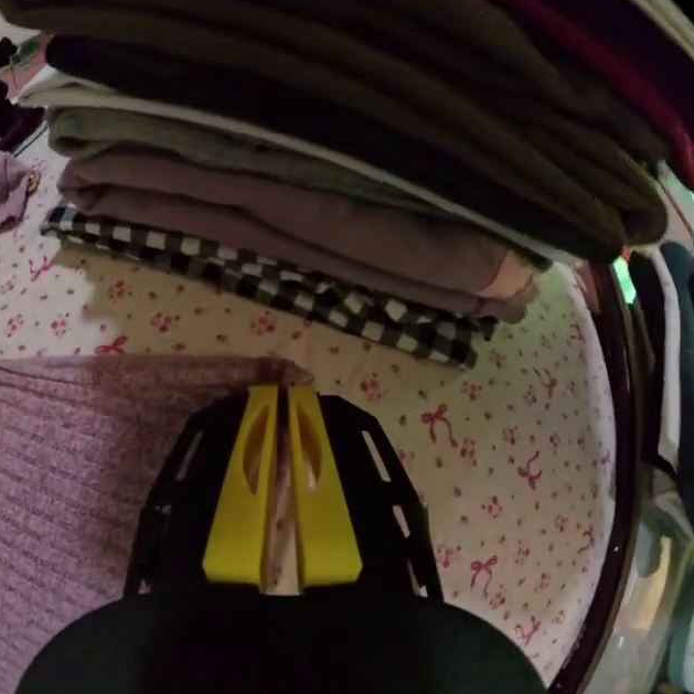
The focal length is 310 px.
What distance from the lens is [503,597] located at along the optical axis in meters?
0.172

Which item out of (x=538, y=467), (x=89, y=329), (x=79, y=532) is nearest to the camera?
(x=79, y=532)

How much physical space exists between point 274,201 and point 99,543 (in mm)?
217

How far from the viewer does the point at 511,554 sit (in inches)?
7.40

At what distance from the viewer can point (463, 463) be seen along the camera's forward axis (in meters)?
0.205

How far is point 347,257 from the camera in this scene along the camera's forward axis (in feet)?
0.569

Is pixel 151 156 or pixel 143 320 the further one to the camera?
pixel 143 320

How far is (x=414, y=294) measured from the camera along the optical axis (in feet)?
0.619

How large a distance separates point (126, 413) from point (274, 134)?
0.174 m

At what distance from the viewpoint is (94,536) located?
11.3 cm

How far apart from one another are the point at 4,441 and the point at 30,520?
0.184 feet

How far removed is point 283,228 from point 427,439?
160mm

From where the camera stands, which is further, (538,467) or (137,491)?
(538,467)

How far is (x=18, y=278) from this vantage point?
0.158 metres

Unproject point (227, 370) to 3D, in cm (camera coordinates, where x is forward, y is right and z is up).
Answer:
(18.2, -7.4, -1.3)

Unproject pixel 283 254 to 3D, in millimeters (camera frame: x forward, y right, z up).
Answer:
(177, -36, 55)

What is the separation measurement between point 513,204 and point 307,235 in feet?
0.353

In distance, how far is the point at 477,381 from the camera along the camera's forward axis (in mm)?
237

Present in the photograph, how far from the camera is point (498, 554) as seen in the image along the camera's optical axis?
185 millimetres

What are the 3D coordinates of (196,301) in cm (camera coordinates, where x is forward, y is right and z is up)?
(19.6, -10.2, 3.4)

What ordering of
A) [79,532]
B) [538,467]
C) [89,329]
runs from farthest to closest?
[538,467], [89,329], [79,532]

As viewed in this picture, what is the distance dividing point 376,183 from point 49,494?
26.1 cm

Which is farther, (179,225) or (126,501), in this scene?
(179,225)
